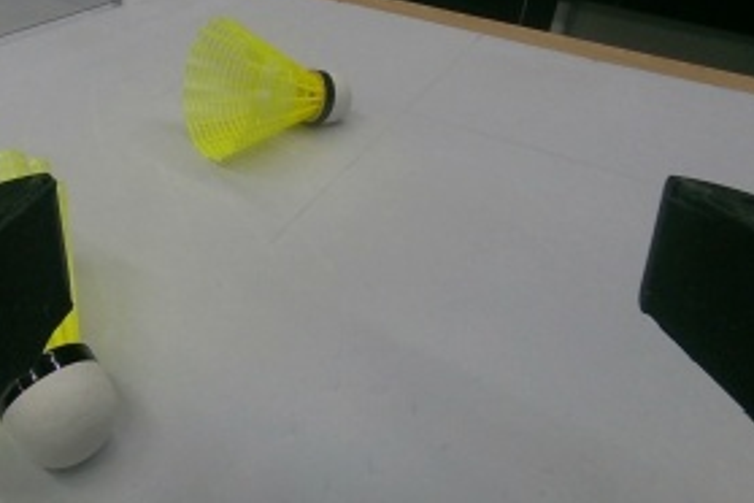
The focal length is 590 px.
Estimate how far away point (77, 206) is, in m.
0.24
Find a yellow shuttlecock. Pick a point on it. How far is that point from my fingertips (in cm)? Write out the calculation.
Where the fingertips would meet: pixel (350, 223), depth ≈ 11.2 cm
Yellow shuttlecock: pixel (255, 93), depth ≈ 27.2 cm
Ahead = object depth - fingertip depth = 27.2 - 11.2 = 16.0 cm
Right of the fingertips ≈ -3.1 cm
Down from the fingertips ≈ -4.9 cm
Straight-line distance = sqrt(ahead^2 + right^2 + down^2) = sqrt(16.0^2 + (-3.1)^2 + (-4.9)^2) = 17.0 cm
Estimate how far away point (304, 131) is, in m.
0.30
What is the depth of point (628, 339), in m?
0.20
